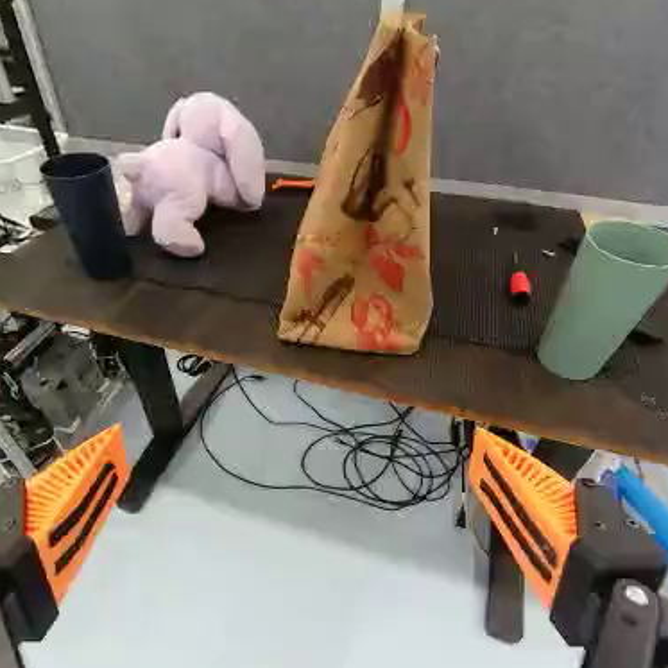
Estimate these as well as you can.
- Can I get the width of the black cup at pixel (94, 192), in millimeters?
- around 75 millimeters
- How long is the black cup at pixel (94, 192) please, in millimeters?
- around 176 millimeters
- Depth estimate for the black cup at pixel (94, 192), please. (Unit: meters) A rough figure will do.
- around 0.56 meters
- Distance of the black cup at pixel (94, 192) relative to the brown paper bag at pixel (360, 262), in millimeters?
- around 365 millimeters
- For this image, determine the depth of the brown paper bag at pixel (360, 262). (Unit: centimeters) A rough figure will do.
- around 50 centimeters
